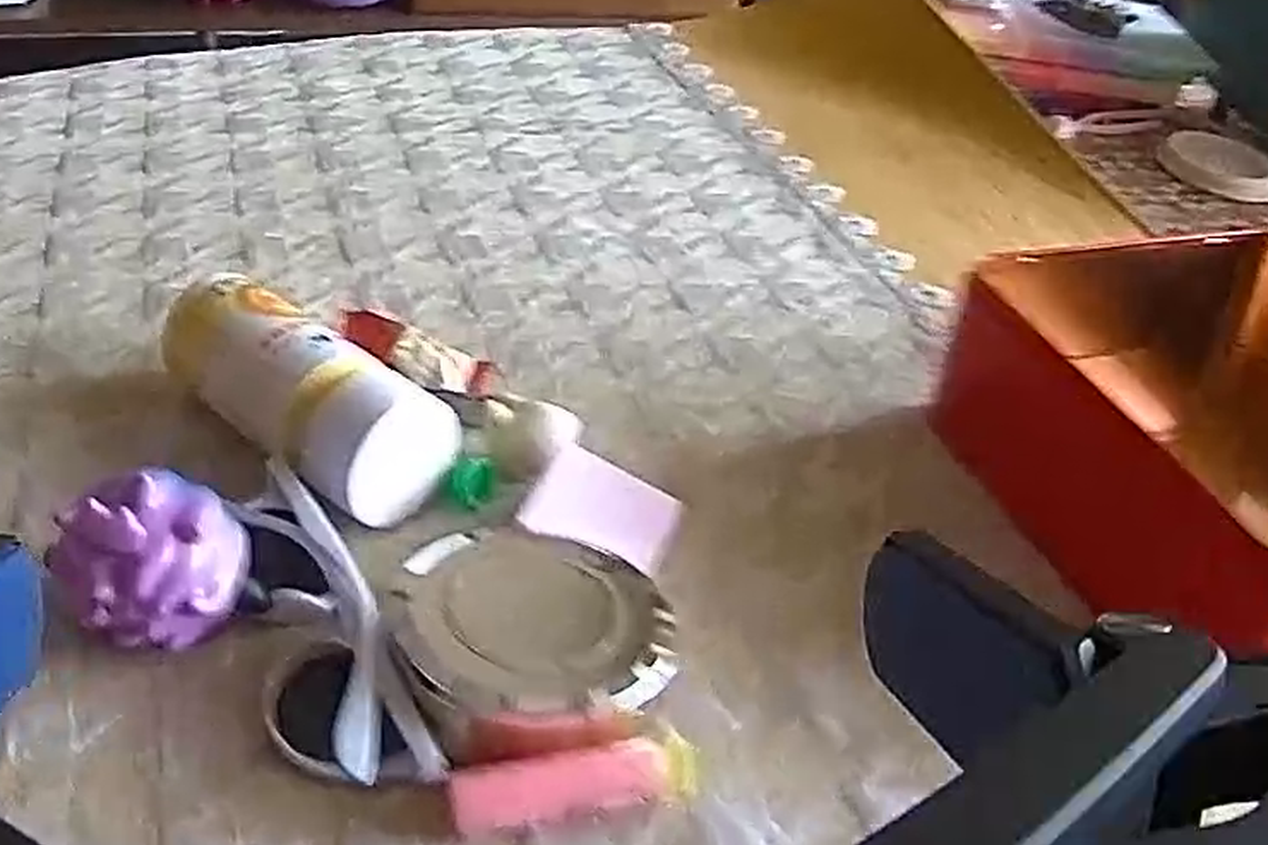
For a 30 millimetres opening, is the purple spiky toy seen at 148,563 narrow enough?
nope
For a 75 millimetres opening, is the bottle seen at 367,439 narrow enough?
yep
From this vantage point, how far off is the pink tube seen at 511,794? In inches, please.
Roughly 11.4 inches from the viewpoint.
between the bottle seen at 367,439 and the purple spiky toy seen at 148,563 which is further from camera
The bottle lies farther out.
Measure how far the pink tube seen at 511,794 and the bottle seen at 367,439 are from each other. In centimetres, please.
Somewhere around 12.1 centimetres.
